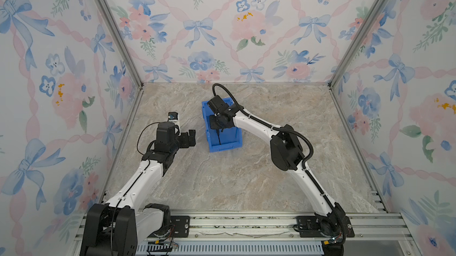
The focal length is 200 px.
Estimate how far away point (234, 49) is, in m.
1.086
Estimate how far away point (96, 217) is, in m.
0.411
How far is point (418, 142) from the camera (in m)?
0.697
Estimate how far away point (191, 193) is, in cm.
83.4
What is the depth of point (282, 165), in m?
0.639
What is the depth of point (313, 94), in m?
1.172
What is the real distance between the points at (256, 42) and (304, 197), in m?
0.757
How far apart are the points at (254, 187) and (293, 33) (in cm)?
75.5
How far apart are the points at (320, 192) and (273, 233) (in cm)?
25.1
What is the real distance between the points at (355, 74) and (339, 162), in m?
0.473
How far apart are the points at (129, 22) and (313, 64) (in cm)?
98.8
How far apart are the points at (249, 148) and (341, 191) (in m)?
0.417
